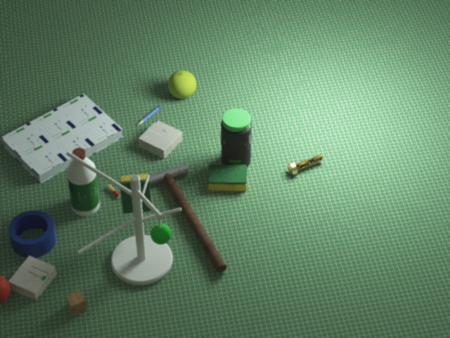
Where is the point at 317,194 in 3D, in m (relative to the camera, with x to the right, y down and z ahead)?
(0.221, 0.061, 2.767)

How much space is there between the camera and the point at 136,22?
3212mm

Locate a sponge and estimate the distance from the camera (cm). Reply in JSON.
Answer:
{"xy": [227, 177], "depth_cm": 276.3}

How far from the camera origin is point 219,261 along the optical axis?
2.594 m

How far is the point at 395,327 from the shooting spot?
8.206 feet

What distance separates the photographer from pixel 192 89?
9.728 feet

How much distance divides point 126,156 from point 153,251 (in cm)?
32.4

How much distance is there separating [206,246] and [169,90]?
521 mm

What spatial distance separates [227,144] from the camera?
2757 mm

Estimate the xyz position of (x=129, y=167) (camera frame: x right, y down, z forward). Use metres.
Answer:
(-0.233, -0.004, 2.830)

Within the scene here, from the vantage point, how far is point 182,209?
2708mm

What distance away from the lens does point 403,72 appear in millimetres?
3068

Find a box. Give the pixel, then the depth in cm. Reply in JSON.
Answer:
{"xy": [32, 277], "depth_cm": 256.0}

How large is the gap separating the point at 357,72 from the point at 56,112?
0.797 metres

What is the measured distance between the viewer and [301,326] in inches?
98.54

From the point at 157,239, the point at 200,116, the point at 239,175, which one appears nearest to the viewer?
the point at 157,239

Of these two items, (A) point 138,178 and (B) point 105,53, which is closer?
(A) point 138,178

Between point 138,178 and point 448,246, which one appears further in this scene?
point 448,246

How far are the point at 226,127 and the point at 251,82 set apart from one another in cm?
34.7
